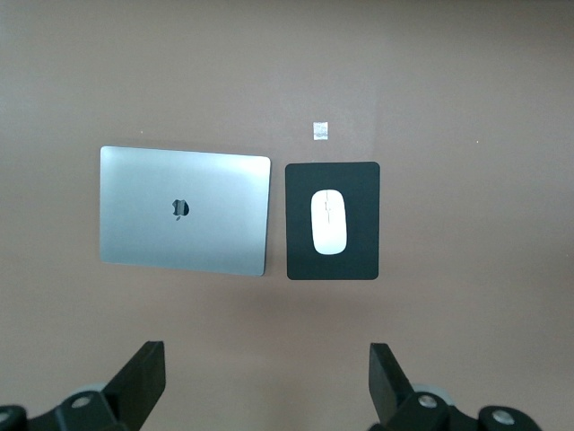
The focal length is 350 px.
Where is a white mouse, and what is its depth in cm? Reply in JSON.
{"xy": [327, 204], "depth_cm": 60.7}
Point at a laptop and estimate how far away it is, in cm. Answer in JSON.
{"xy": [184, 210], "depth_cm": 61.6}
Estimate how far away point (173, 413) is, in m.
0.679
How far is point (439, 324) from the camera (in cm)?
62.3
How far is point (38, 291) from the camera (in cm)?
66.4
